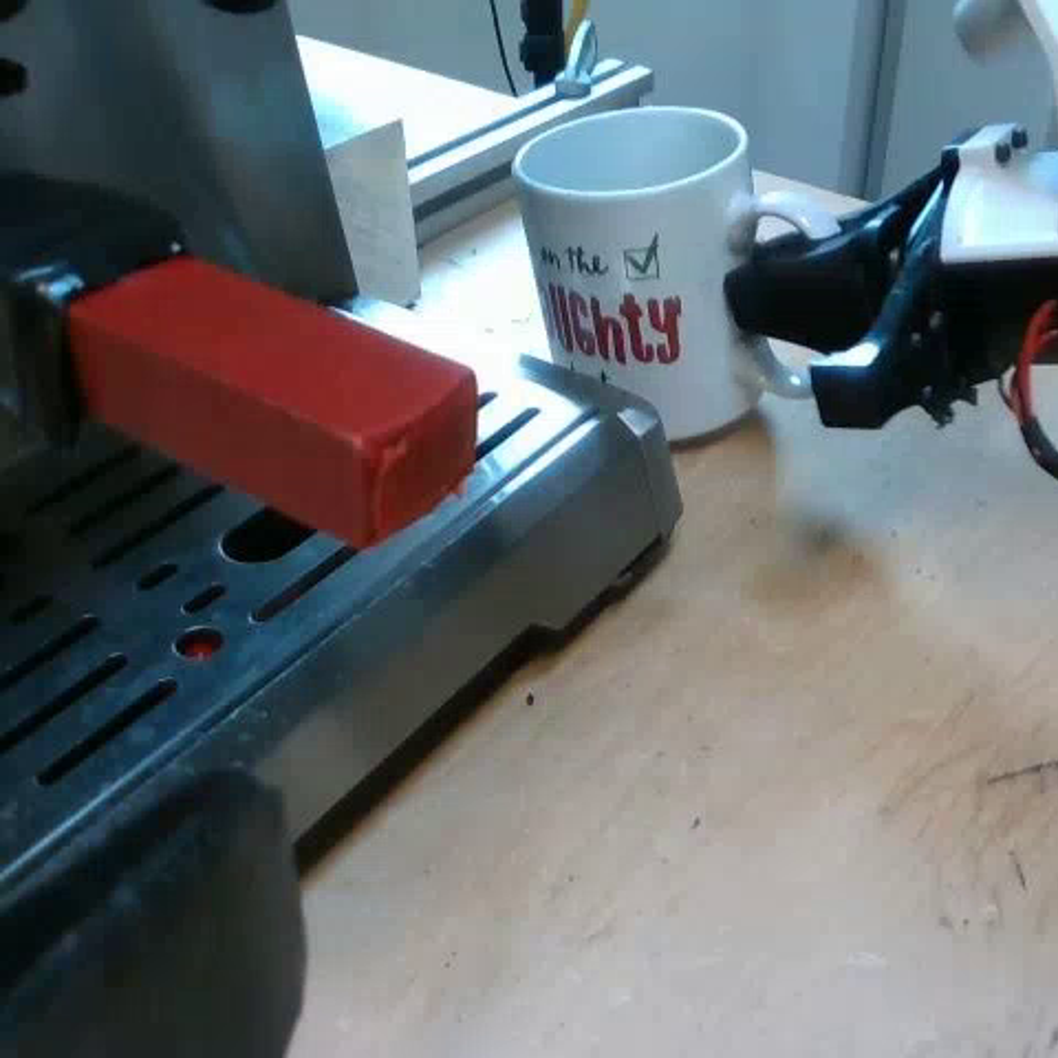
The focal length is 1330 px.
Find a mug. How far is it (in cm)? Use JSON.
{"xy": [642, 265], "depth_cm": 43.6}
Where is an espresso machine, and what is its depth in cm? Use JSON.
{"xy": [155, 113], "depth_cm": 35.5}
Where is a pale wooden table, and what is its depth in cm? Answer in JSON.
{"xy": [882, 730], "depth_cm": 38.1}
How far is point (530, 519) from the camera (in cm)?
36.6
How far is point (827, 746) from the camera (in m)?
0.38
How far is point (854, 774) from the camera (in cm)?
36.7
